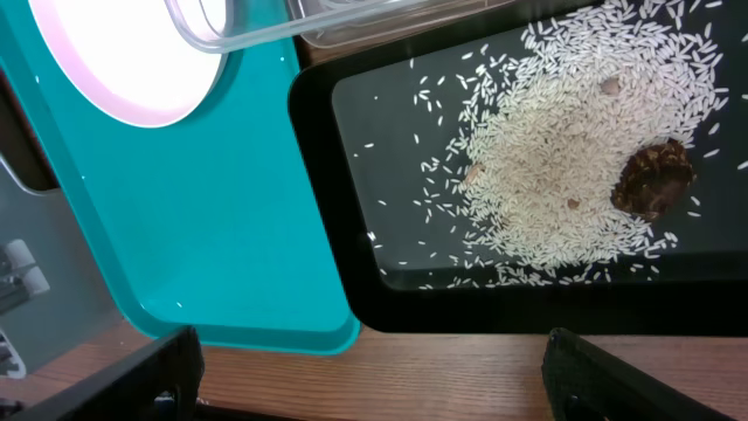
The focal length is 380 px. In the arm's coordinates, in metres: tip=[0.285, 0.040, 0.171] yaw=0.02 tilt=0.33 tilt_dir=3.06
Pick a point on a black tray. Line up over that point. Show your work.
Black tray: at (686, 303)
Going straight down, the gripper lands at: (458, 163)
Gap right in the picture ≈ 0.141 m
Gap up in the picture ≈ -0.069 m
Picture right, in the arm's axes = (cos(yaw), sin(yaw)) = (cos(0.02), sin(0.02)) = (1.000, 0.020)
Picture up, in the arm's axes = (-sin(yaw), cos(yaw)) = (-0.020, 1.000)
Move = gap right × picture right + gap up × picture up = 0.141 × (1.000, 0.020) + (-0.069) × (-0.020, 1.000) = (0.142, -0.066) m
Target = tip + move = (0.285, 0.040) + (0.142, -0.066) = (0.427, -0.026) m
Length of the move = √(0.142² + (-0.066)²) = 0.157 m
Lined up before the move (within 0.02 m)? 0.157 ≥ 0.02, so no
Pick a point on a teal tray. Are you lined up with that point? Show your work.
Teal tray: at (188, 192)
Going straight down, the gripper lands at: (458, 163)
Gap right in the picture ≈ -0.239 m
Gap up in the picture ≈ -0.051 m
Picture right, in the arm's axes = (cos(yaw), sin(yaw)) = (cos(0.02), sin(0.02)) = (1.000, 0.020)
Picture up, in the arm's axes = (-sin(yaw), cos(yaw)) = (-0.020, 1.000)
Move = gap right × picture right + gap up × picture up = -0.239 × (1.000, 0.020) + (-0.051) × (-0.020, 1.000) = (-0.238, -0.056) m
Target = tip + move = (0.285, 0.040) + (-0.238, -0.056) = (0.047, -0.016) m
Length of the move = √((-0.238)² + (-0.056)²) = 0.244 m
Lined up (within 0.02 m)? 0.244 ≥ 0.02, so no
